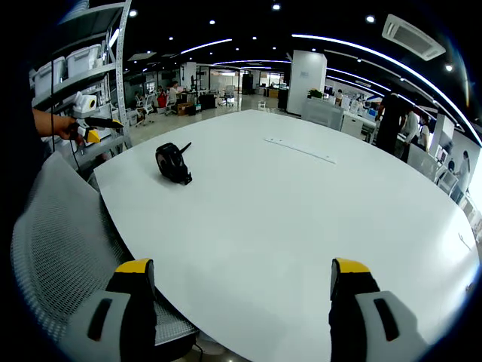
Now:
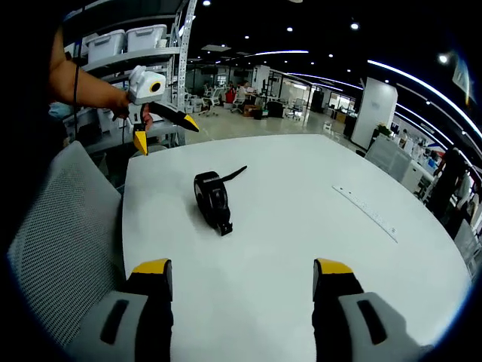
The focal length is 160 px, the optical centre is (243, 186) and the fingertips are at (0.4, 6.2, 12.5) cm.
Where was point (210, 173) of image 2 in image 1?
[167, 144]
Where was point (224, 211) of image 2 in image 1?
[182, 167]
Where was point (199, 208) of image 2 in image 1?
[164, 175]
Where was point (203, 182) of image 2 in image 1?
[164, 149]
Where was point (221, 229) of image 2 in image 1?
[184, 181]
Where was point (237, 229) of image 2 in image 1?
[195, 179]
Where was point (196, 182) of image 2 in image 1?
[158, 154]
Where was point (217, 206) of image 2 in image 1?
[177, 163]
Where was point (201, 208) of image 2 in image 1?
[165, 173]
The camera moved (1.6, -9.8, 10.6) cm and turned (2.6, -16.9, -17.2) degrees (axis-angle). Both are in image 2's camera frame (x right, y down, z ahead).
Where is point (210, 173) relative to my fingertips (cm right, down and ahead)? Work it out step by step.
Same point in image 1: (167, 144)
Lens distortion: too large to triangulate
Estimated depth ≈ 28.5 cm
Right of the camera = (x - centre x) * depth / focal length = (210 - 243) * 28.5 / 160 = -5.9 cm
Down from the camera = (y - centre y) * depth / focal length = (173 - 186) * 28.5 / 160 = -2.3 cm
From the fingertips = (right, down, depth) - fingertips = (-5.9, -2.3, 28.5) - (0.4, 6.2, 12.5) = (-6.3, -8.5, 16.0) cm
Would closing now pinch that exact spot? no
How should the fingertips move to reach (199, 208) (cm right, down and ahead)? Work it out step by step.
Same point in image 1: (164, 175)
Lens distortion: too large to triangulate
Estimated depth ≈ 31.5 cm
Right of the camera ≈ -8.8 cm
Down from the camera ≈ 4.5 cm
From the fingertips = (right, down, depth) - fingertips = (-8.8, 4.5, 31.5) - (0.4, 6.2, 12.5) = (-9.2, -1.7, 19.0) cm
Would closing now pinch that exact spot? no
